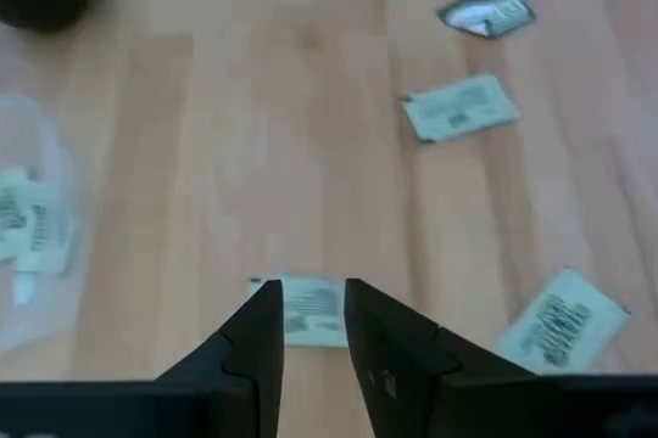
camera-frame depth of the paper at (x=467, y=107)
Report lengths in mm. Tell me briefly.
Close to 243 mm.
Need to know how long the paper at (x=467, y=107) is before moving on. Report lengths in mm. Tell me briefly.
I'd say 61 mm.
